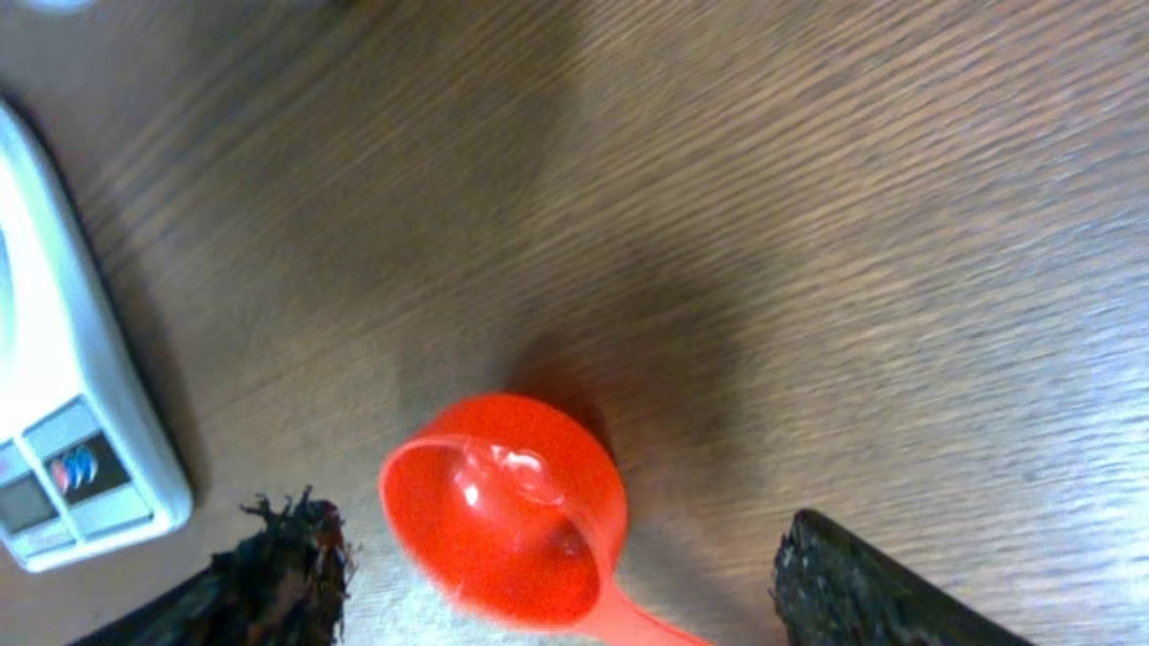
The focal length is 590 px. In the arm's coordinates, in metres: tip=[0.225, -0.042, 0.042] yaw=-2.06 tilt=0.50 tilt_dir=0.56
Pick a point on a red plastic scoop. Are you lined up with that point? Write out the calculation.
Red plastic scoop: pixel (485, 483)
Spot straight below the gripper: (663, 430)
Offset right in the image ~ -0.044 m
Offset up in the image ~ -0.019 m
Image right, in the arm's axes = (cos(yaw), sin(yaw)) = (cos(-2.06), sin(-2.06)) = (-0.470, -0.883)
Image up, in the arm's axes = (-sin(yaw), cos(yaw)) = (0.883, -0.470)
Move = offset right * image right + offset up * image up = -0.044 * (-0.470, -0.883) + (-0.019) * (0.883, -0.470) = (0.004, 0.048) m
New position = tip + move = (0.225, -0.042) + (0.004, 0.048) = (0.229, 0.006) m
Distance to move = sqrt(0.004**2 + 0.048**2) = 0.048 m
Lined up (within 0.02 m)? 0.048 >= 0.02, so no
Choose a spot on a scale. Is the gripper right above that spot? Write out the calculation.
Scale: pixel (94, 483)
Spot straight below the gripper: (663, 430)
Offset right in the image ~ -0.238 m
Offset up in the image ~ -0.061 m
Image right, in the arm's axes = (cos(yaw), sin(yaw)) = (cos(-2.06), sin(-2.06)) = (-0.470, -0.883)
Image up, in the arm's axes = (-sin(yaw), cos(yaw)) = (0.883, -0.470)
Move = offset right * image right + offset up * image up = -0.238 * (-0.470, -0.883) + (-0.061) * (0.883, -0.470) = (0.058, 0.239) m
New position = tip + move = (0.225, -0.042) + (0.058, 0.239) = (0.283, 0.197) m
Distance to move = sqrt(0.058**2 + 0.239**2) = 0.246 m
Lined up (within 0.02 m)? 0.246 >= 0.02, so no
